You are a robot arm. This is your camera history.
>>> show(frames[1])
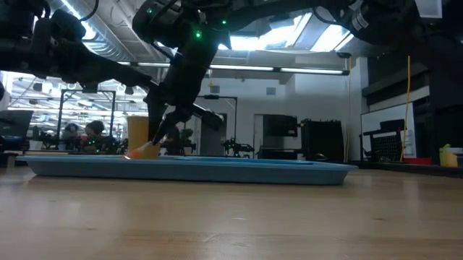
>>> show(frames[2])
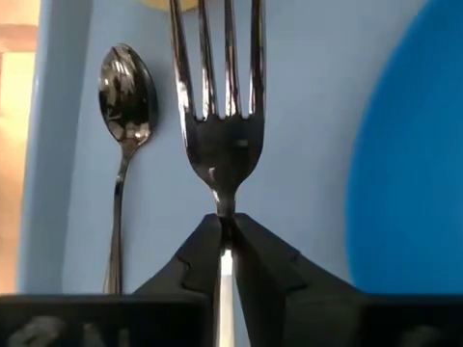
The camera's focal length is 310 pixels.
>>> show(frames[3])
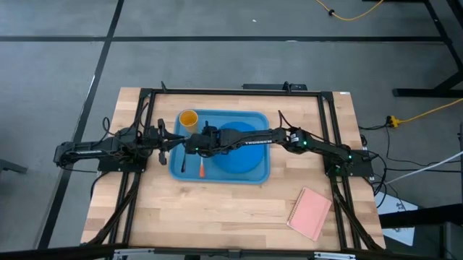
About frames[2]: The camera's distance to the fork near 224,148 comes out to 10 cm.
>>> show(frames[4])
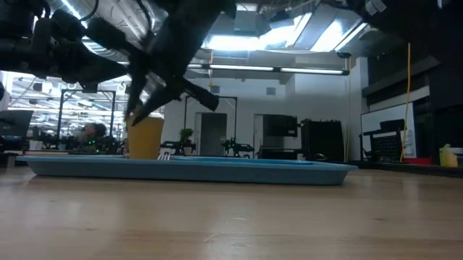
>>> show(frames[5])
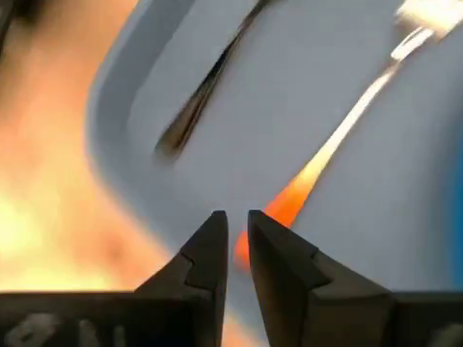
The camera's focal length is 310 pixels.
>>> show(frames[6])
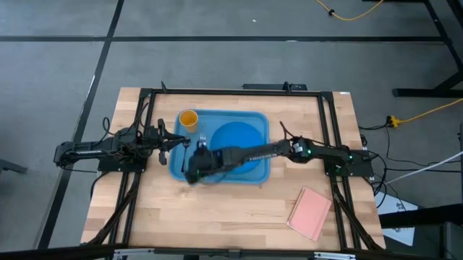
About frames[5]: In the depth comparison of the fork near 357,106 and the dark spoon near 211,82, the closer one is the fork.
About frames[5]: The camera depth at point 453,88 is 15 cm.
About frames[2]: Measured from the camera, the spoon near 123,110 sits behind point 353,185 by 4 cm.
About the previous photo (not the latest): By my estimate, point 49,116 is 23 cm from the camera.
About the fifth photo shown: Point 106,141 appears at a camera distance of 19 cm.
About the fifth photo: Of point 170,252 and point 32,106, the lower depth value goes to point 170,252.
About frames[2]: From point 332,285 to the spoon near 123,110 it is 13 cm.
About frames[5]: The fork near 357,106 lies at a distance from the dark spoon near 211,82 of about 8 cm.
